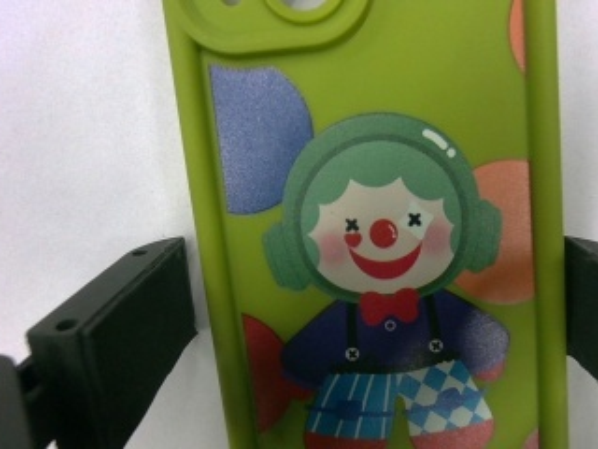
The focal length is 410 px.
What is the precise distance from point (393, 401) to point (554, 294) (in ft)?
0.125

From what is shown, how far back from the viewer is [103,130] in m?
0.097

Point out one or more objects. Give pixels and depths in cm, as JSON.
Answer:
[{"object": "case", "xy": [382, 141], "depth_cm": 7.3}]

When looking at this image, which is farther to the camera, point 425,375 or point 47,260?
point 47,260

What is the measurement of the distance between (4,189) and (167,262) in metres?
0.051

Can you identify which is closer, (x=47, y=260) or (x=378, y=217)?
(x=378, y=217)

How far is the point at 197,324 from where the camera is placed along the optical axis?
92 millimetres

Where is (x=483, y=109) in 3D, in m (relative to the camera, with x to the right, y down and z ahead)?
(0.034, -0.021, 0.071)

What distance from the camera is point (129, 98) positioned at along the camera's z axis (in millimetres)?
96

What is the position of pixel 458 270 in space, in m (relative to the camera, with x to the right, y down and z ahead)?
(0.031, 0.009, 0.076)

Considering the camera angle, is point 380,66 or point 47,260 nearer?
point 380,66

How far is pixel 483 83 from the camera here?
7.0cm

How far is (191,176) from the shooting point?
3.08 inches

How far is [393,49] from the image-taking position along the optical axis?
0.071 metres

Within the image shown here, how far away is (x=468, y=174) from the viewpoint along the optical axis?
73 millimetres

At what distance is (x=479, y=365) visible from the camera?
3.34 inches

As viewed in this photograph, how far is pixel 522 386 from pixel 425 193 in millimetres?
47

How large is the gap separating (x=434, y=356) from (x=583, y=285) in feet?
0.102
